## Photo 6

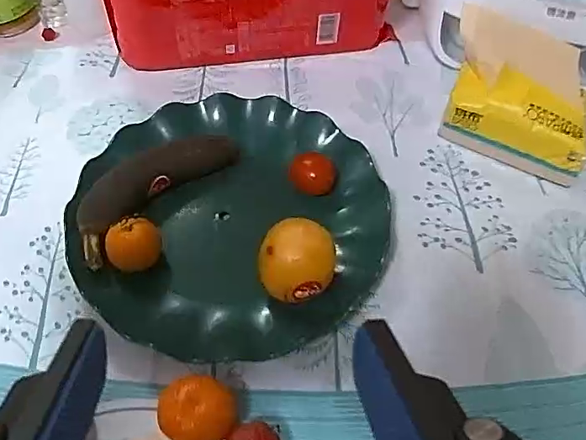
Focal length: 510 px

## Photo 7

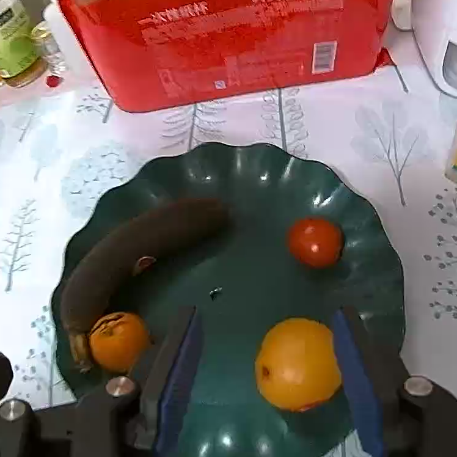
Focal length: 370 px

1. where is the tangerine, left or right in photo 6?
Left
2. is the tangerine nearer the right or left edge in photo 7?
Left
